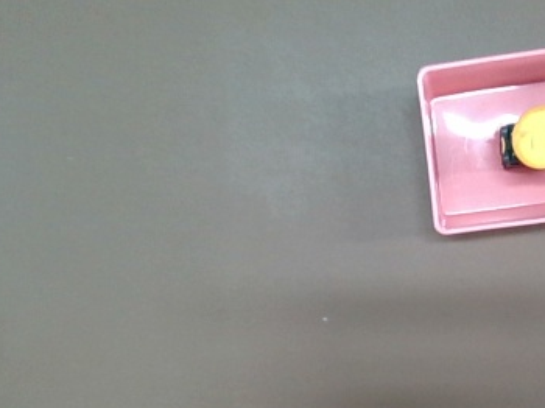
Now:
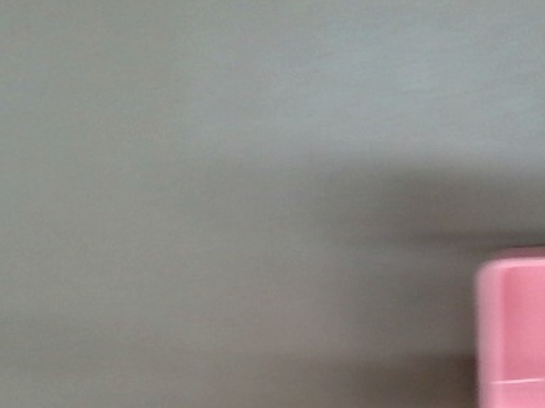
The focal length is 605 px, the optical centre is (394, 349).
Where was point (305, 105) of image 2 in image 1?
[288, 12]
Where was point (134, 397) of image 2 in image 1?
[180, 238]
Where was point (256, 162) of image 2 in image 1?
[258, 55]
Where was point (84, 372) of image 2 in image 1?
[143, 223]
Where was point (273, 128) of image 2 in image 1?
[268, 30]
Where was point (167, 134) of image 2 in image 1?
[197, 41]
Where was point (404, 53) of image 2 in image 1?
out of view
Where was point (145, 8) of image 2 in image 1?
out of view
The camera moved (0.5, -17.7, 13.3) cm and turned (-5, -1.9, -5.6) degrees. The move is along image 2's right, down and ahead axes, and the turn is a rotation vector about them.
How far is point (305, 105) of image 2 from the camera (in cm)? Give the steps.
Same point in image 1: (288, 12)
Lens distortion: small
With the camera's turn undone = (288, 12) rotated by (5, 1.9, 5.6) degrees = (341, -68)
Parallax in y = -68 - 105 = -173 px
Pixels from centre = -68 - 349 = -417 px
Depth = (focal length × move down - pixels from centre × move ahead) / parallax = (605 × (-17.7) - (-417) × 13.3) / (-173) = (-10708.5 - (-5546.1)) / (-173) = -5162.4 / (-173) = 29.8 cm
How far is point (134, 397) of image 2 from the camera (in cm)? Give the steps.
Same point in image 1: (180, 238)
Lens distortion: small
With the camera's turn undone = (180, 238) rotated by (5, 1.9, 5.6) degrees = (212, 164)
Parallax in y = 164 - 397 = -233 px
Pixels from centre = 164 - 349 = -185 px
Depth = (focal length × move down - pixels from centre × move ahead) / parallax = (605 × (-17.7) - (-185) × 13.3) / (-233) = (-10708.5 - (-2460.5)) / (-233) = -8248 / (-233) = 35.4 cm
